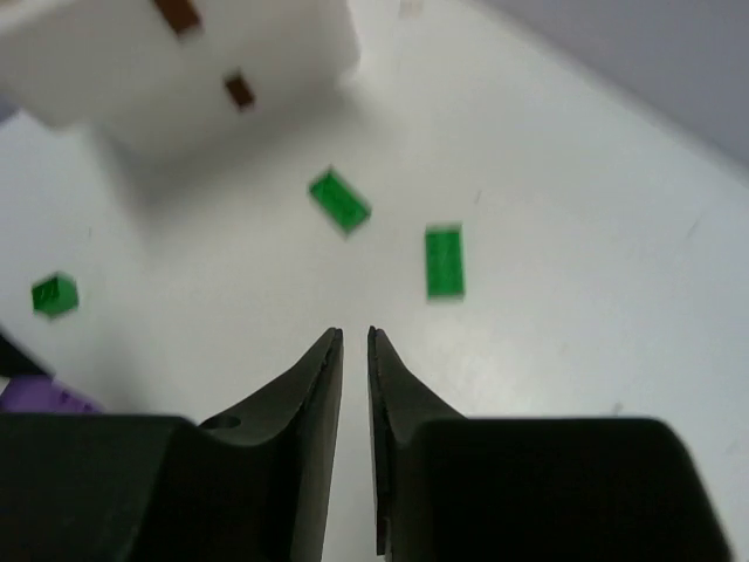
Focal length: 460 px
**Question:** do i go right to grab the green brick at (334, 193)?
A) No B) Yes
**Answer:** A)

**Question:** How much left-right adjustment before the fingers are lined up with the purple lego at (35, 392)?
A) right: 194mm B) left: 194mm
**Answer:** B)

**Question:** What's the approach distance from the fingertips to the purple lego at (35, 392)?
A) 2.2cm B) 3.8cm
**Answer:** B)

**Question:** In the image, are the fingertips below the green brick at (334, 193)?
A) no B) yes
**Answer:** B)

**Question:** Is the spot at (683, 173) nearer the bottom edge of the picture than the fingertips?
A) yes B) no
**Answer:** B)

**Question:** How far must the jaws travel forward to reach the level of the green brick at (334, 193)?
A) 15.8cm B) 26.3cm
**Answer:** B)

